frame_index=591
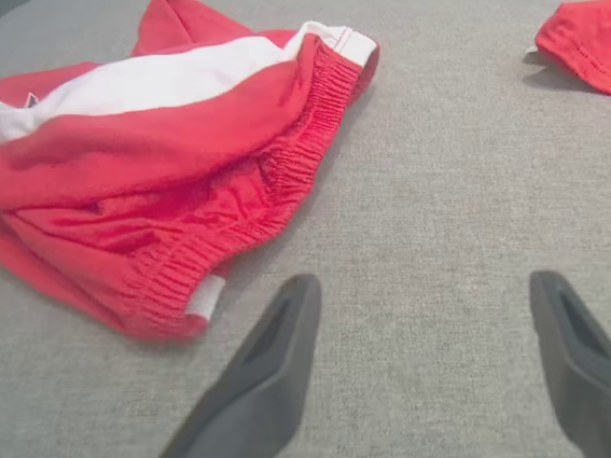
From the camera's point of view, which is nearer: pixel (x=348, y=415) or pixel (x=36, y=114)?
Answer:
It's pixel (x=348, y=415).
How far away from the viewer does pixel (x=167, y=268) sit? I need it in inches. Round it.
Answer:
Approximately 7 in.
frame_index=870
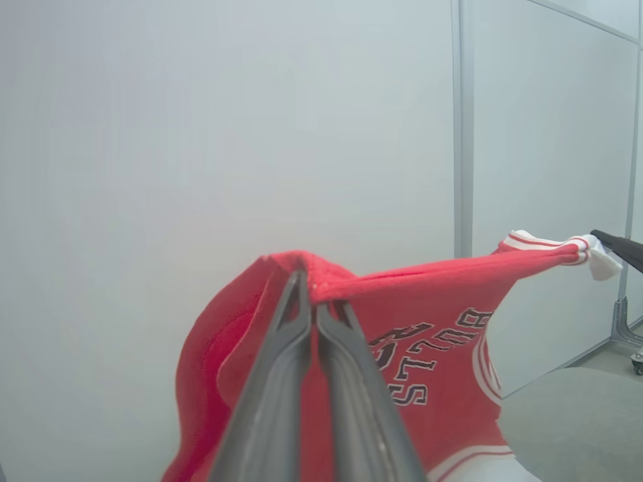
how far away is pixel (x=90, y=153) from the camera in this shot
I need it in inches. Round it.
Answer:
It's about 16 in away.
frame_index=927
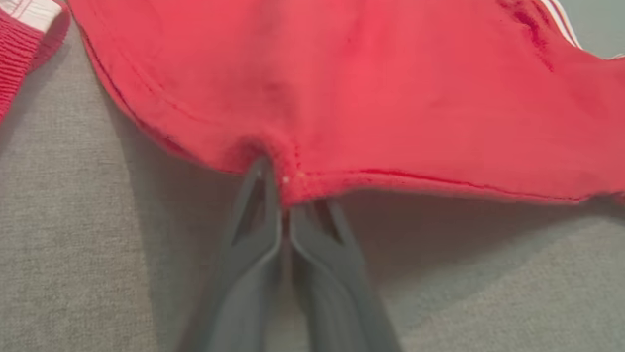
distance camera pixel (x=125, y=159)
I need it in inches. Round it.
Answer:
I'd say 9 in.
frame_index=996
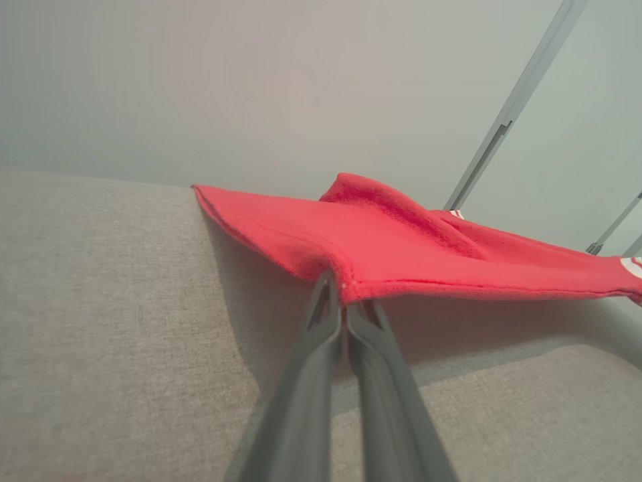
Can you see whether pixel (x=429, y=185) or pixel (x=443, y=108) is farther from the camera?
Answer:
Pixel (x=429, y=185), I'd say.
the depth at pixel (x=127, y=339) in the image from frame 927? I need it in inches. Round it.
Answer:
Somewhere near 7 in.
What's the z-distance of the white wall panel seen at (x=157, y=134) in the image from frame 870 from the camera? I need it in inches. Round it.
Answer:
The depth is 18 in.
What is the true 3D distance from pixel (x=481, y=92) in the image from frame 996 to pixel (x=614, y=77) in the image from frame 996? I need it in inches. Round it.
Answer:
I'd say 16 in.
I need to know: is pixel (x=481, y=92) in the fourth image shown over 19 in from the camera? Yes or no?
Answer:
Yes.
